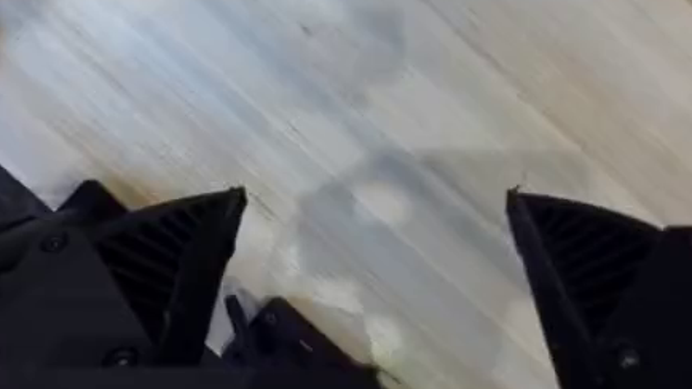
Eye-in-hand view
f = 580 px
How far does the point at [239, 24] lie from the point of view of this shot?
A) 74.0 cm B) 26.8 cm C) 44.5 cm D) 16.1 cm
C
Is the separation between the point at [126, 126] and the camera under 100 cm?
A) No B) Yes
B
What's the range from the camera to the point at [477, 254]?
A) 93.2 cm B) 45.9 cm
B
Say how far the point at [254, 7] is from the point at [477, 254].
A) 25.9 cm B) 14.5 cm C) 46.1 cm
A
